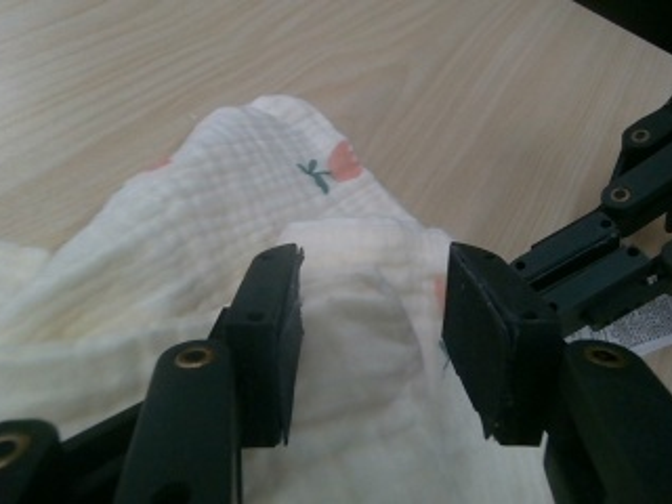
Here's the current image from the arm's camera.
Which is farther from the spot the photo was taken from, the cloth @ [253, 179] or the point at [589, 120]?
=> point at [589, 120]
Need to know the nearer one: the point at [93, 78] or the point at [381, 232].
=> point at [381, 232]
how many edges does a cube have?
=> a cube has 12 edges.
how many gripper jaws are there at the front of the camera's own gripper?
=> two jaws
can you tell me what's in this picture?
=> a black robot gripper is held over a crumpled white cloth with a pink flower print, lying on a light wood-grain surface.
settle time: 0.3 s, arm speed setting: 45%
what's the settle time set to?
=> the settle time is 0.3 s.
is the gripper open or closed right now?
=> it's open, with a clear gap between the jaws.
